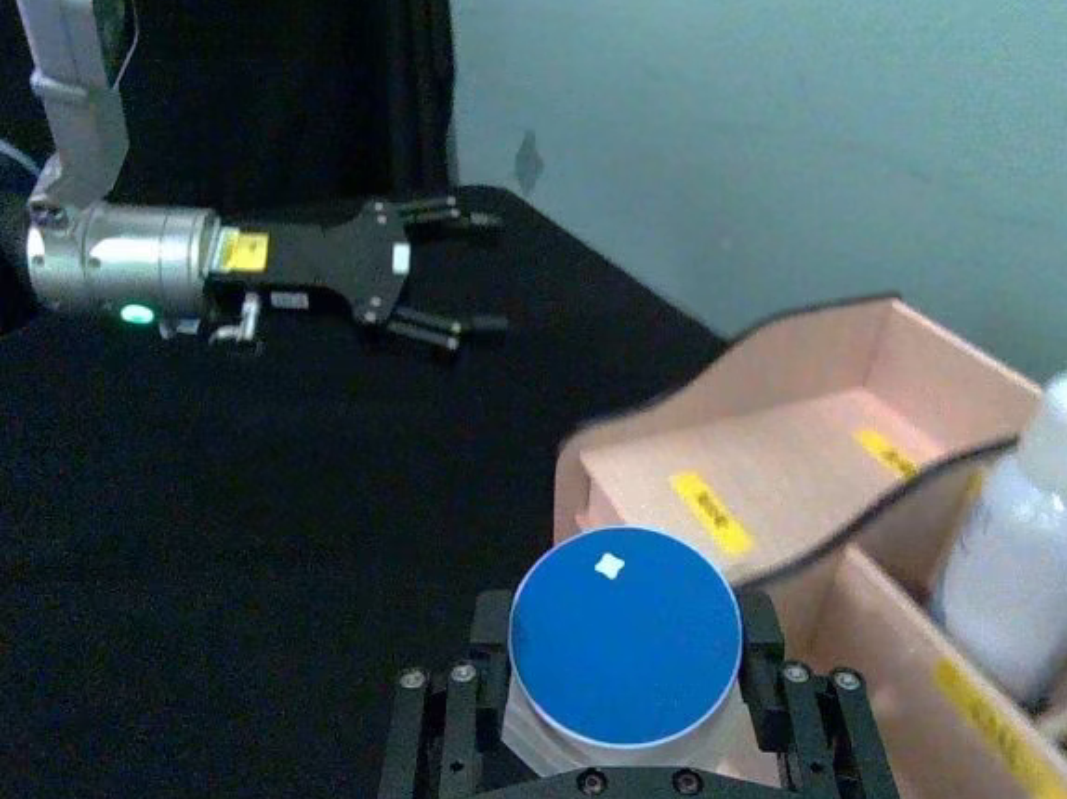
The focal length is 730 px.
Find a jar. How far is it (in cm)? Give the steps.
Pixel: (625, 643)
Edges: (510, 649), (740, 649)
Size in pixels = 740 - 510 = 230 px
Real size: about 4.5 cm
Depth = focal length * real size / size in pixels = 730 * 4.5 / 230 = 14.3 cm
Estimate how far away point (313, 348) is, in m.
0.562
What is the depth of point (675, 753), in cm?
13.8
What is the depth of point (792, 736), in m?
0.128
